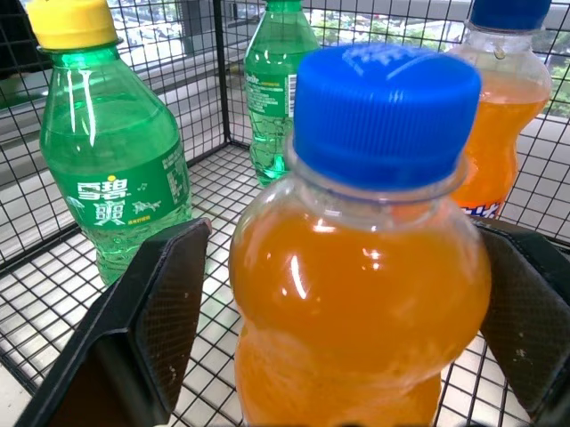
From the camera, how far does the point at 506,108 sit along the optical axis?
0.160 m

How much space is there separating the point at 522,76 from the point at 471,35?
3.0 centimetres

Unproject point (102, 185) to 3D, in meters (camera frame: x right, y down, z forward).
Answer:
(-0.078, -0.012, 0.154)

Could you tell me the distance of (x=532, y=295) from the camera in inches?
2.58

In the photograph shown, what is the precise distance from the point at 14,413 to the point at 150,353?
16.3 centimetres

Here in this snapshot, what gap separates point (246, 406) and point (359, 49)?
0.103m

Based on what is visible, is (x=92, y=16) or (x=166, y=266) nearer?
(x=166, y=266)

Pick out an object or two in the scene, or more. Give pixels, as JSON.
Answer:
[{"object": "bottle", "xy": [355, 268]}]

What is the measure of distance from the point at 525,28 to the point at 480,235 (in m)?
0.124

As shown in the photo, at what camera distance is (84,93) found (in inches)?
5.68

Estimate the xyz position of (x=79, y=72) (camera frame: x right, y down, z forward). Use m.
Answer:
(-0.082, -0.057, 0.143)

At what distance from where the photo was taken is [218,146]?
15.24 inches

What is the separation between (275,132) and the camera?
282 mm

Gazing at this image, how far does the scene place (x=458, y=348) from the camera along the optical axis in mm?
69

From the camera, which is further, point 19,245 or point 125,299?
point 19,245

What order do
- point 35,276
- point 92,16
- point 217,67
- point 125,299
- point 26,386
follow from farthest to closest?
point 217,67
point 35,276
point 26,386
point 92,16
point 125,299

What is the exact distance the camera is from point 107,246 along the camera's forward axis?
179 mm

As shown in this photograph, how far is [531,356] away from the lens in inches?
2.64
